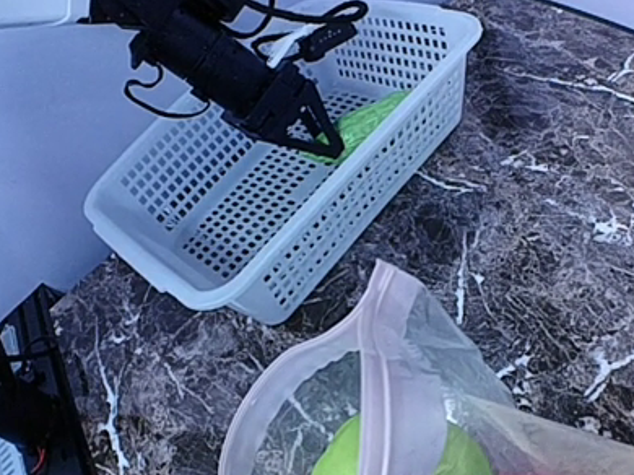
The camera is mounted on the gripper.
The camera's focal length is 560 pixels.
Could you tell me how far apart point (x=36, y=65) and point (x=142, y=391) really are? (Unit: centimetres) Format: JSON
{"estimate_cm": 36.3}
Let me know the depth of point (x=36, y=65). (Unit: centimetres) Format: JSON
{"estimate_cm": 53.7}
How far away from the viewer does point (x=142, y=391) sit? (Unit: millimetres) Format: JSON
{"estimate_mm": 478}
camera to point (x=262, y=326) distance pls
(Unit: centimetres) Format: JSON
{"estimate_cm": 46.9}
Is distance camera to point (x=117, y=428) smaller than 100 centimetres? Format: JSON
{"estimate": true}
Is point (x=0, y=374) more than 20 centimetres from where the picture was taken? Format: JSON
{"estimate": true}
